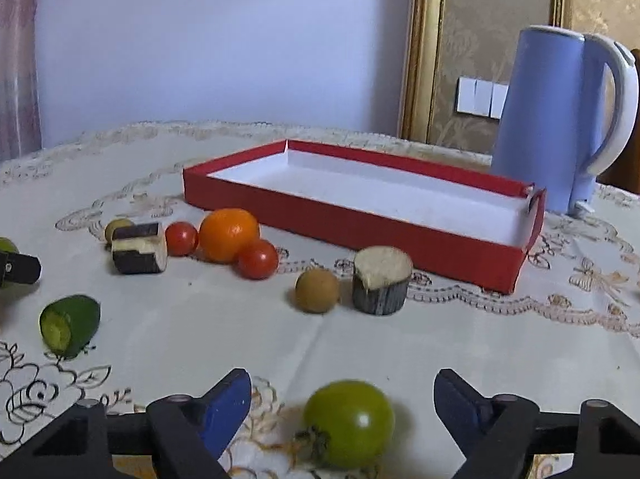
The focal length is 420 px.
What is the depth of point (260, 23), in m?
0.95
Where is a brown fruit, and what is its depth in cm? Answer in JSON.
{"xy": [318, 289], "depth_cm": 23.6}
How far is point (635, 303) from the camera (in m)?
0.28
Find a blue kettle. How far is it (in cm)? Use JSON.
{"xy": [552, 144], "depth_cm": 43.3}
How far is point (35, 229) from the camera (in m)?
0.32
